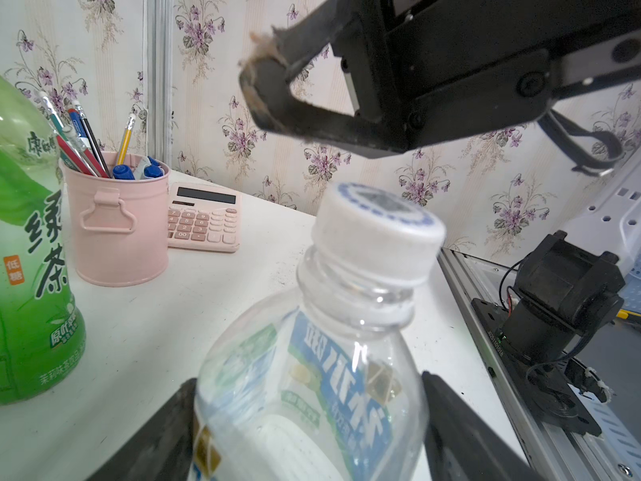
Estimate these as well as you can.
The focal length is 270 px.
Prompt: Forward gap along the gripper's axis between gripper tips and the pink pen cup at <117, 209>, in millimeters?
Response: around 181 millimeters

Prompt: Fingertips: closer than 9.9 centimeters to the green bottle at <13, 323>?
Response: no

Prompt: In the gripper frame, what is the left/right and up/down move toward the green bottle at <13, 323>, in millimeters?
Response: left: 182 millimeters, down: 29 millimeters

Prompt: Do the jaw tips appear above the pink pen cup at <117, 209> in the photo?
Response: no

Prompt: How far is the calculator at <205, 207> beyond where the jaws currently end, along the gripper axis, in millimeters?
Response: around 372 millimeters

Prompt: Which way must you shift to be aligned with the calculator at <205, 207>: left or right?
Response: left

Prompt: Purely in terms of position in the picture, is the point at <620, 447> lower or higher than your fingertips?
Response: lower

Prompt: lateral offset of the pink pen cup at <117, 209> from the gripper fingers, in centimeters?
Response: left: 18.9 centimeters

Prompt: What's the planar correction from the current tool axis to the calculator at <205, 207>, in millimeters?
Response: left: 186 millimeters, down: 78 millimeters

